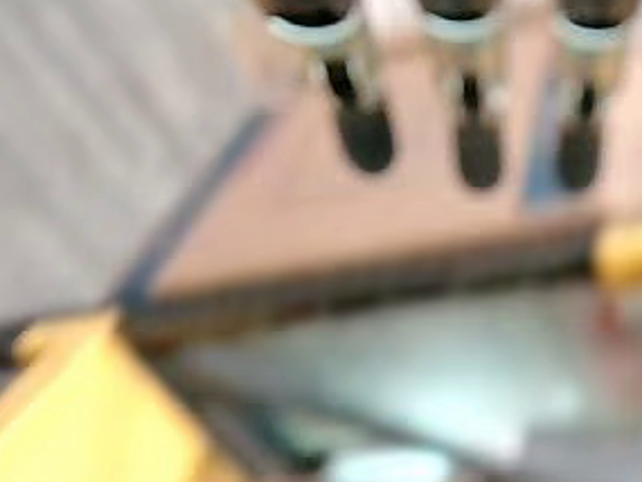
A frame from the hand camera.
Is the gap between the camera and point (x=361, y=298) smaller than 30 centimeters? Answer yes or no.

No.

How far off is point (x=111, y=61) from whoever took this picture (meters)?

The depth is 0.976 meters.

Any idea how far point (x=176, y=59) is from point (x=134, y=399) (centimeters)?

About 61.7 centimeters apart.

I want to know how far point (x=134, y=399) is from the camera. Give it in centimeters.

That's 59.1 centimeters.

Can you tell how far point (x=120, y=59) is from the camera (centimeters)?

99.1 centimeters.

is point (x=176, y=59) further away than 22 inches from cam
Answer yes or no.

Yes.

